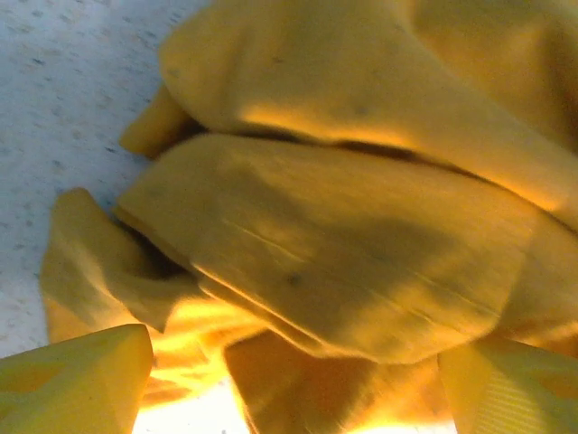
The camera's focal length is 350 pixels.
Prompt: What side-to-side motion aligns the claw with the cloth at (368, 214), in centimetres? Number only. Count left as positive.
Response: -1.6

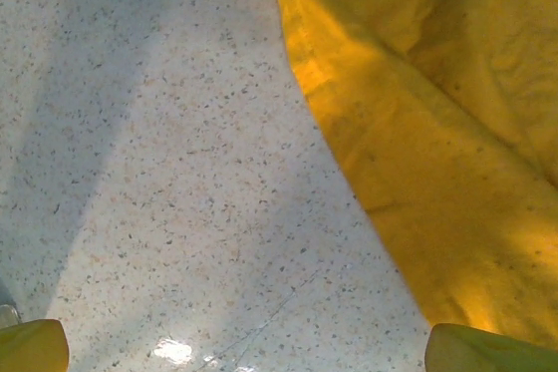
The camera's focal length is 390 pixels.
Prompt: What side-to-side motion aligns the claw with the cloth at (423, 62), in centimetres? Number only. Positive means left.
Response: -11.2

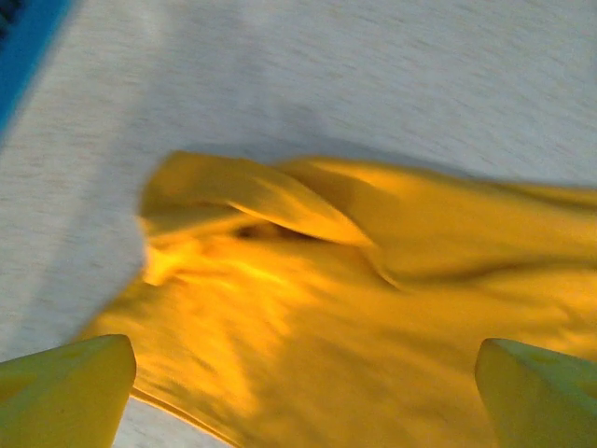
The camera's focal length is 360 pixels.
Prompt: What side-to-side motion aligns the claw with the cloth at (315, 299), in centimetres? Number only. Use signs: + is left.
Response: -0.8

